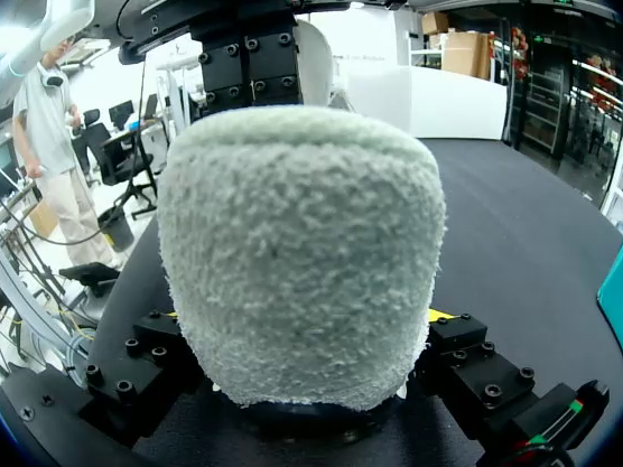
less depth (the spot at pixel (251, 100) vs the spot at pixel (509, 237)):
The spot at pixel (251, 100).
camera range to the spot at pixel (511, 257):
146 mm.
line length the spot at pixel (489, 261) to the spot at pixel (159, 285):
257 mm.
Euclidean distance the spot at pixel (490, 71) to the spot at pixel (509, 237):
3531 mm.
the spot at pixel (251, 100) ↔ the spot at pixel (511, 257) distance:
222 mm.
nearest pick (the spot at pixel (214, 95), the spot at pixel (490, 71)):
The spot at pixel (214, 95).
